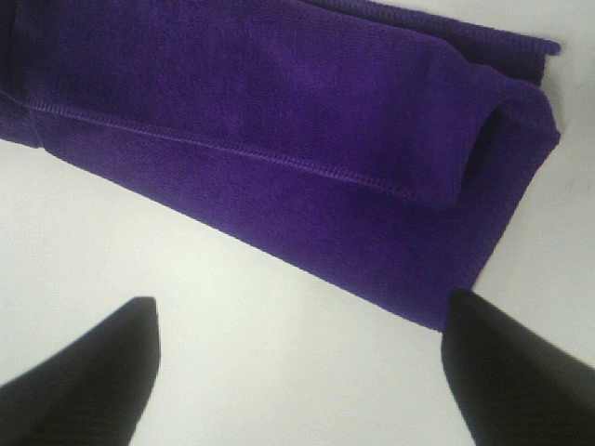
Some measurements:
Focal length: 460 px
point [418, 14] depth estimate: 21 centimeters
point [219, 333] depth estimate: 27 centimeters
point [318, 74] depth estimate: 21 centimeters
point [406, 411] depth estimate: 24 centimeters
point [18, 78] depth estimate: 26 centimeters
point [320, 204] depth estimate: 22 centimeters
